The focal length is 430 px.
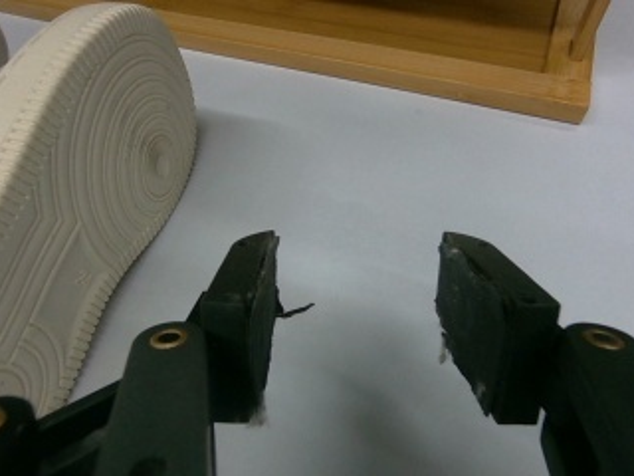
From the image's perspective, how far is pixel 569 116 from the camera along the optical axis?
188mm

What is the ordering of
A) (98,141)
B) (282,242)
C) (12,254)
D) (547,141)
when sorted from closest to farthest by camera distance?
(12,254) < (98,141) < (282,242) < (547,141)

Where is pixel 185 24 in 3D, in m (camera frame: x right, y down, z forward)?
(-0.076, -0.124, 0.249)

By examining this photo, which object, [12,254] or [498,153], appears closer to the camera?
[12,254]

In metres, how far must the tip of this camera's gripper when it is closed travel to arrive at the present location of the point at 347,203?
0.064

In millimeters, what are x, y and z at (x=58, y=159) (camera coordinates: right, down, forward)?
(-69, -21, 114)

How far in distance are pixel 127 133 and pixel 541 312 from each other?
0.424 ft

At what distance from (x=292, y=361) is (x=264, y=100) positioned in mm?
136

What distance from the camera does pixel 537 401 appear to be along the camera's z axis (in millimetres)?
71

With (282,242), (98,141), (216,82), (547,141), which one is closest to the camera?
(98,141)

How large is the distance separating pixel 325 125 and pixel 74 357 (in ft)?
0.450

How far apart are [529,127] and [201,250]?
152 mm

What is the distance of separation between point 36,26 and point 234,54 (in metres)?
0.145

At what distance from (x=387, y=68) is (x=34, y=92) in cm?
15.4

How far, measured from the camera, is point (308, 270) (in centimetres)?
15.6

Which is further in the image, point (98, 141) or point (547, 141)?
point (547, 141)

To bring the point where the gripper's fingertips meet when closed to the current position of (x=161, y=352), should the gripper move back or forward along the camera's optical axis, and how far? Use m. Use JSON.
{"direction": "back", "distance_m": 0.048}

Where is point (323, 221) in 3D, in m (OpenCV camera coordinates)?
(0.003, -0.007, 0.168)

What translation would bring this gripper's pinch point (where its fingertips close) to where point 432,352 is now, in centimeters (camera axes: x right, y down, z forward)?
(2.7, 2.9, 2.2)

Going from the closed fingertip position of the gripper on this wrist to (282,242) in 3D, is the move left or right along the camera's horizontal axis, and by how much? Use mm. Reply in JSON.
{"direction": "left", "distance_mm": 23}

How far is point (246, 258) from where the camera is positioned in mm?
85

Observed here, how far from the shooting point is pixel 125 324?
14.8 cm

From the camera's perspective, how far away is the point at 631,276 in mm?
145

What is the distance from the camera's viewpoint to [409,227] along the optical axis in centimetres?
16.4

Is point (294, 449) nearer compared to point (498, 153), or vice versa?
point (294, 449)

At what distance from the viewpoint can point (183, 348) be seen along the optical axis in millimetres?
65

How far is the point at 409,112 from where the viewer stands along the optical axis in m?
0.203
